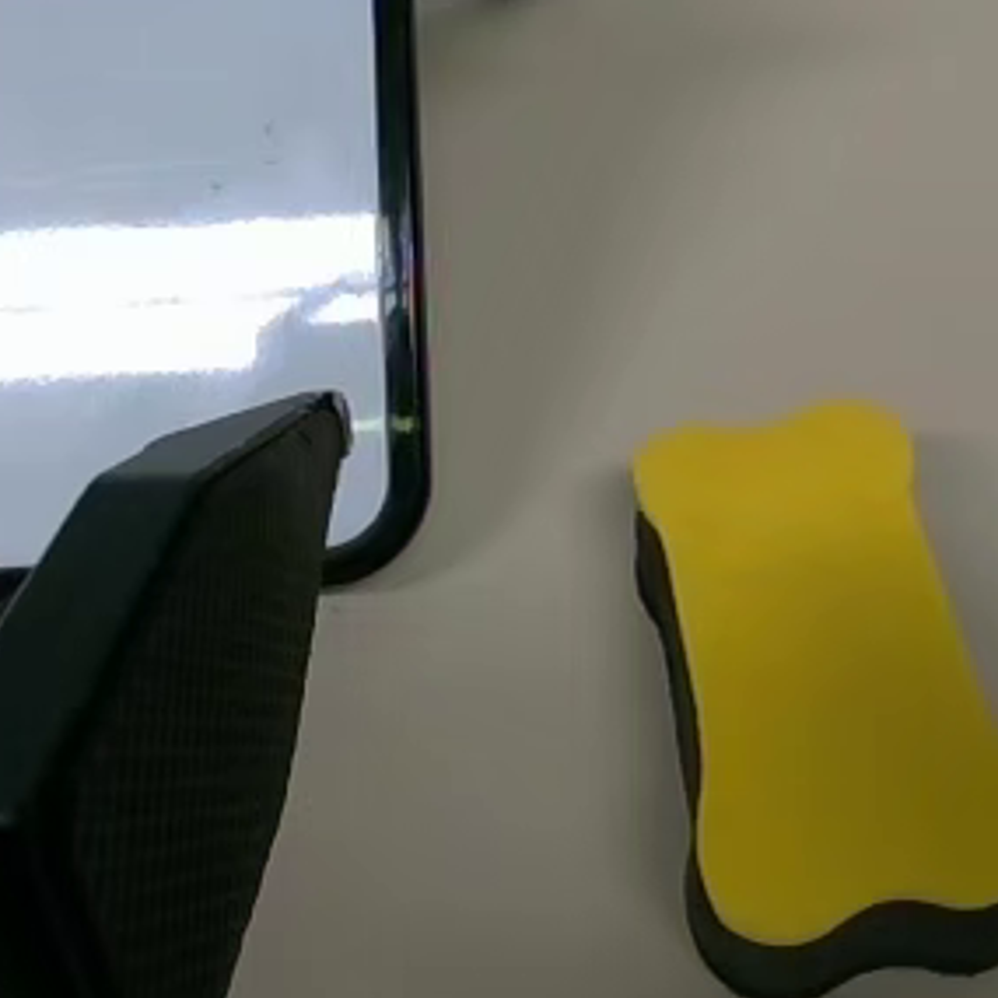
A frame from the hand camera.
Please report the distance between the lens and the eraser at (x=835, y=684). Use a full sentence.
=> The depth of the eraser at (x=835, y=684) is 153 millimeters.
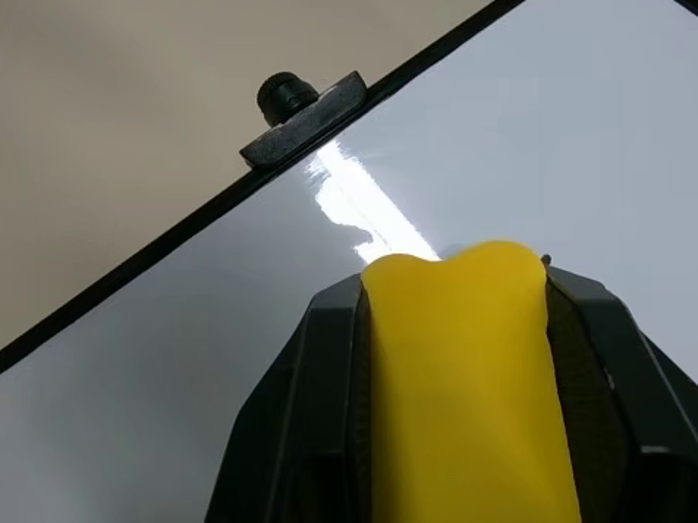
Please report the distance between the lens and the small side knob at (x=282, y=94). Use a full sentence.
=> The depth of the small side knob at (x=282, y=94) is 130 millimeters.
